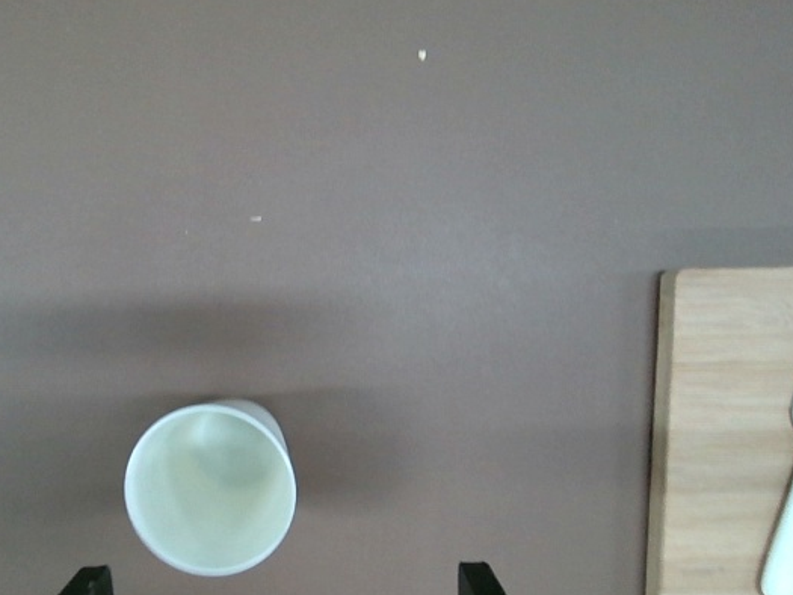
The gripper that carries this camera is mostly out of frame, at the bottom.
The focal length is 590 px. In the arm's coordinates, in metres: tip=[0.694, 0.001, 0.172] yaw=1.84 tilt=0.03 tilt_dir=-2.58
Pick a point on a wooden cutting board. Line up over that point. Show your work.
Wooden cutting board: pixel (730, 464)
Going straight down, the gripper lands at: (304, 438)
Offset right in the picture: about 0.238 m
Offset up in the picture: about -0.017 m
Picture right, in the arm's axes = (cos(yaw), sin(yaw)) = (cos(1.84), sin(1.84)) = (-0.266, 0.964)
Picture up, in the arm's axes = (-sin(yaw), cos(yaw)) = (-0.964, -0.266)
Move = offset right * picture right + offset up * picture up = 0.238 * (-0.266, 0.964) + (-0.017) * (-0.964, -0.266) = (-0.047, 0.234) m
Target = tip + move = (0.694, 0.001) + (-0.047, 0.234) = (0.647, 0.235) m
Distance to move = sqrt((-0.047)^2 + 0.234^2) = 0.239 m
Lined up before the move (within 0.02 m)? 0.239 >= 0.02, so no
